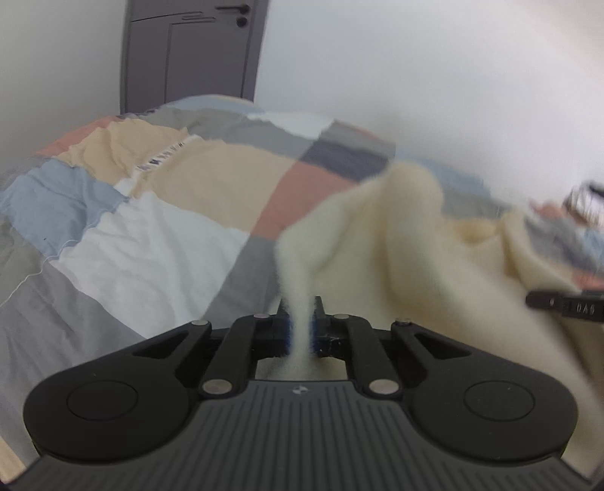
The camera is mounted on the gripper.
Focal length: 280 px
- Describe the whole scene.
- A black gripper reaches over a bed with a patchwork cover in grey, white, blue, beige and reddish pink, where a soft cream fabric lies bunched up. A dark object with pale lettering is at the right edge. Behind the bed are pale walls and a grey door with a dark handle.
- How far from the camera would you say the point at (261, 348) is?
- 97 mm
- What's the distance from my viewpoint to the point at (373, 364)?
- 71 mm
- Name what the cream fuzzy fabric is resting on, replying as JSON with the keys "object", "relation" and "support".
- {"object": "cream fuzzy fabric", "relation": "on", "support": "patchwork bed cover"}
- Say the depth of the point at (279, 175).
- 451 mm
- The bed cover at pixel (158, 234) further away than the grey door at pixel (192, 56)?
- no
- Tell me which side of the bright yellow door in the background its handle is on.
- The door is grey rather than bright yellow, and its handle is on the right side.
